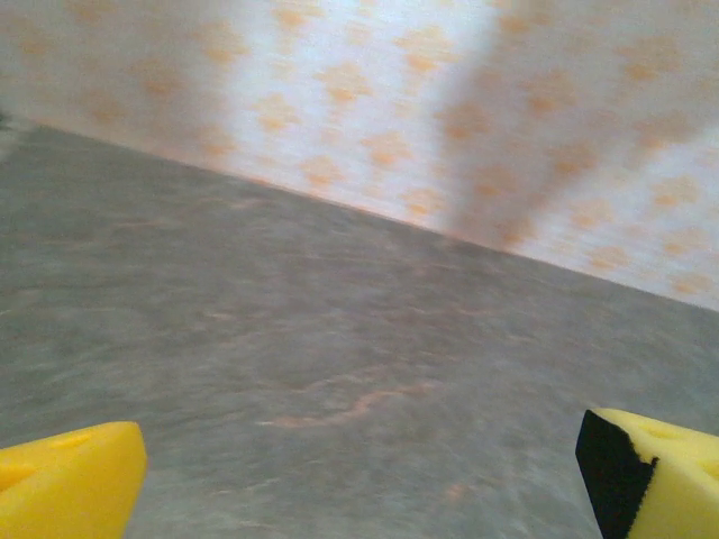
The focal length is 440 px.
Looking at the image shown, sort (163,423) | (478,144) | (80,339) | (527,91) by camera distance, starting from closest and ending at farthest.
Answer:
(163,423) → (80,339) → (527,91) → (478,144)

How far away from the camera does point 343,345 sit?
465 mm

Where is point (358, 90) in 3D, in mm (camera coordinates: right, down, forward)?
(6, -204, 498)

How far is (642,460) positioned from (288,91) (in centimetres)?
51.1

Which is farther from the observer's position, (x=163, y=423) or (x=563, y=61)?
(x=563, y=61)

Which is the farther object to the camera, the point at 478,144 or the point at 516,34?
the point at 478,144

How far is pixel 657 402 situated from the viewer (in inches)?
21.05

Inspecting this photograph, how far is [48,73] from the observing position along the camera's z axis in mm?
521

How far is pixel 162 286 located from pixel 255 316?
0.10 m

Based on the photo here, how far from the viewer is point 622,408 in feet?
1.69

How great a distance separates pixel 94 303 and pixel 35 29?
32.4 cm

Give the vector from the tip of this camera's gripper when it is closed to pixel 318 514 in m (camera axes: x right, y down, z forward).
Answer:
(-0.030, 0.163, 0.262)

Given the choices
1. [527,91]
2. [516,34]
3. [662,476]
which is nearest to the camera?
[662,476]

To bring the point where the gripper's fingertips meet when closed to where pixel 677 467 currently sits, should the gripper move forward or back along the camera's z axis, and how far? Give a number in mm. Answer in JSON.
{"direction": "back", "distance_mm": 29}

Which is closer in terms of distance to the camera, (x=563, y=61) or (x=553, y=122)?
(x=563, y=61)

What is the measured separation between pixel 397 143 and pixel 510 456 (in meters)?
0.37

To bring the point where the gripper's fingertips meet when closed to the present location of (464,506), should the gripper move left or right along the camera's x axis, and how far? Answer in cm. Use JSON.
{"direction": "right", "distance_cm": 9.7}

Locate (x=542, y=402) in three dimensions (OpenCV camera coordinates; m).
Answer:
(0.208, 0.146, 0.487)

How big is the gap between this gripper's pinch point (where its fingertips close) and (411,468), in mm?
344

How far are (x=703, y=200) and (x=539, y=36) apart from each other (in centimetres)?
31.5

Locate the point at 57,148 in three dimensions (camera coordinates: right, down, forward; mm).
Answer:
(-361, -148, 533)

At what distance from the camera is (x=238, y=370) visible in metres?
0.42

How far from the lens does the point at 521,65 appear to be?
1.508ft

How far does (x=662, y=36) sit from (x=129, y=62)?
0.56 metres

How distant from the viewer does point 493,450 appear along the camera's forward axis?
43.5 centimetres

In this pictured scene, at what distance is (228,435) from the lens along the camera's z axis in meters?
0.38

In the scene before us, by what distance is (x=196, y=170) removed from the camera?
1.884ft
